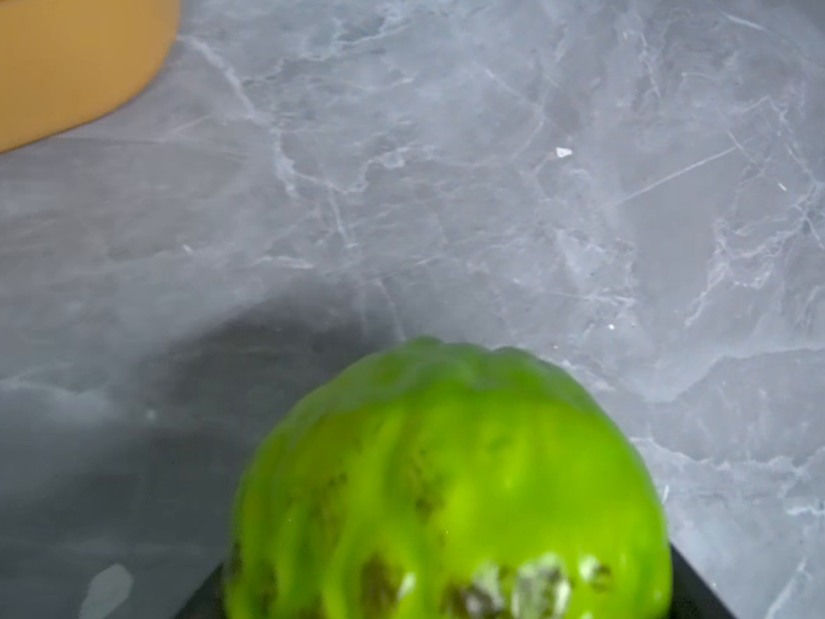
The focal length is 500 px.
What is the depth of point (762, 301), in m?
0.194
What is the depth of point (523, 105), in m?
0.186
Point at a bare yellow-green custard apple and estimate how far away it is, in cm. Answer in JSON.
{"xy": [450, 562], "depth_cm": 5.7}
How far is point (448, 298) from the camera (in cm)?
15.8
